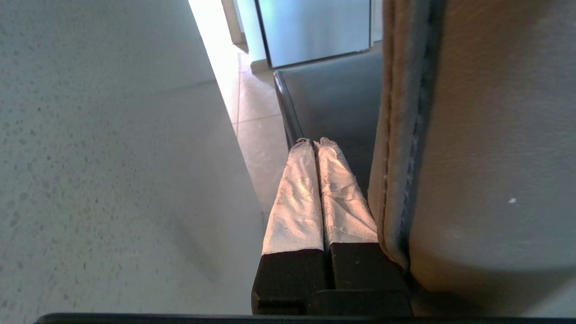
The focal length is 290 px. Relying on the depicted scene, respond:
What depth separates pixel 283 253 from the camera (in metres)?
0.08

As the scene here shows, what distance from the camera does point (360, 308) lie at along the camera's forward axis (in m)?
0.06

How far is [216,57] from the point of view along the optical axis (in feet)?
5.68

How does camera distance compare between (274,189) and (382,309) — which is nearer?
(382,309)

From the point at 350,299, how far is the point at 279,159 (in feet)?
3.93

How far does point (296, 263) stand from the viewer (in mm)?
74

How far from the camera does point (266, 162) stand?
1.25 meters

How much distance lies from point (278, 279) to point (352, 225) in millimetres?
27

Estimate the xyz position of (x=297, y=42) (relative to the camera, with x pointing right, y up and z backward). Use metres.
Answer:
(0.049, 0.747, -1.748)

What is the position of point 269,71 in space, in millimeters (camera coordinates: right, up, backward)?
(-121, 589, -1805)

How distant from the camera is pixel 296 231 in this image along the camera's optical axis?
8.3 cm

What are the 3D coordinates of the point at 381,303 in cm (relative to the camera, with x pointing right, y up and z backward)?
(2.0, -2.9, -6.3)

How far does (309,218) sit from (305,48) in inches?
73.01

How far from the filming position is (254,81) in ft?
5.94

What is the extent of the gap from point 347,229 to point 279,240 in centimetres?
2.0

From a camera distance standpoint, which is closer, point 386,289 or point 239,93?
point 386,289

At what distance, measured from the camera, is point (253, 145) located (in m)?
1.36

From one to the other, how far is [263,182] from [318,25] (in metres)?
1.09

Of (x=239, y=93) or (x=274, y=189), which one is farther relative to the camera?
(x=239, y=93)

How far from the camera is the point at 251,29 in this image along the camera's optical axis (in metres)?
1.64

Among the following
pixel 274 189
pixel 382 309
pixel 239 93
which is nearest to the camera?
pixel 382 309

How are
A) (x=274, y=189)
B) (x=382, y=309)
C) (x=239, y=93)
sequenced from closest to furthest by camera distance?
(x=382, y=309) < (x=274, y=189) < (x=239, y=93)

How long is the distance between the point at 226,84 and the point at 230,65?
11.9cm
